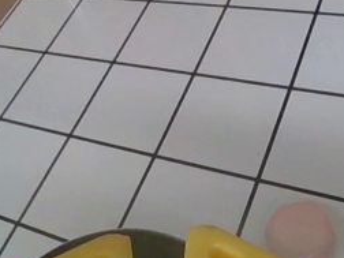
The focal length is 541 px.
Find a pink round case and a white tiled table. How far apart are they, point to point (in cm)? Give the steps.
Pink round case: at (299, 235), depth ~ 38.9 cm
White tiled table: at (187, 73), depth ~ 55.7 cm
Difference in the image plane ~ 13.4 cm
Depth difference = 55.7 - 38.9 = 16.8 cm
Total distance = sqrt(difference in the image plane**2 + depth difference**2) = sqrt(13.4**2 + 16.8**2) = 21.5 cm
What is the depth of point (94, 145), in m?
0.53
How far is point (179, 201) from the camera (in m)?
0.46
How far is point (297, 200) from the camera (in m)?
0.43
